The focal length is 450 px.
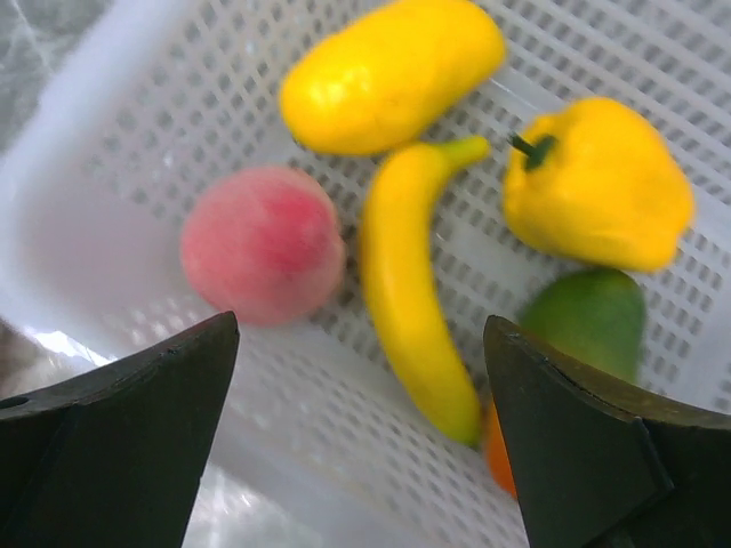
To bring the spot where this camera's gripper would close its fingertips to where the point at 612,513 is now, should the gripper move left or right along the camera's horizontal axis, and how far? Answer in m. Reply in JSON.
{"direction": "right", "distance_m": 0.043}

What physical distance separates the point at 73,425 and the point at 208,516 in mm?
190

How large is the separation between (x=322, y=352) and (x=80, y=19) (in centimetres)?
23.7

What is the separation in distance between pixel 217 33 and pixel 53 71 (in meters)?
0.134

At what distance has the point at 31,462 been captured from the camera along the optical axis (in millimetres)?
62

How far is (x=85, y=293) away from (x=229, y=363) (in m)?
0.095

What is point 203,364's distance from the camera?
122 millimetres

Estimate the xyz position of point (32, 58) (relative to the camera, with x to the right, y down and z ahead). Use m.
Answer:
(-0.194, -0.121, 0.252)

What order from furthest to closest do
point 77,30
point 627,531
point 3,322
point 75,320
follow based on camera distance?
point 77,30
point 3,322
point 75,320
point 627,531

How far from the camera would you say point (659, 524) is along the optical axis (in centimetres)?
6.2

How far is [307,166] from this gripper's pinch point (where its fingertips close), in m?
0.127

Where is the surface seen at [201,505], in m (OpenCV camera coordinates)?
(-0.088, 0.119, 0.227)

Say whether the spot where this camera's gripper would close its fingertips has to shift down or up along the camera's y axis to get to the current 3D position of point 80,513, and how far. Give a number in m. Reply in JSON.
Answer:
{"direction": "down", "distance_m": 0.021}

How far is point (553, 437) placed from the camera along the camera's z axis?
3.61 inches

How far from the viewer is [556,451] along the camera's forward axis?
0.295 feet

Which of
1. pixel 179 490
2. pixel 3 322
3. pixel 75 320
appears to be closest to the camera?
pixel 179 490

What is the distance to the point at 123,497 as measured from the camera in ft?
0.276

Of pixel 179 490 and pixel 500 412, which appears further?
pixel 500 412

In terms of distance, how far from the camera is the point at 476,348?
23.6 centimetres

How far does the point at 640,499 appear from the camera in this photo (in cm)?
6.2

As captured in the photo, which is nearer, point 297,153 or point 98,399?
point 98,399

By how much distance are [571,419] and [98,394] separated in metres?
0.087

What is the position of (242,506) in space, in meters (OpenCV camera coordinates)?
(-0.068, 0.120, 0.228)

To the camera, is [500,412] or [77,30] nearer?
[500,412]

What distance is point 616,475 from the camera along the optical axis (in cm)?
6.7

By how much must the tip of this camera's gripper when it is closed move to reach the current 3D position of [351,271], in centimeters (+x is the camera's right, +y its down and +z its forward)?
(-0.7, -1.9, 9.0)

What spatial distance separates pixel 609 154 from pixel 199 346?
7.12 inches
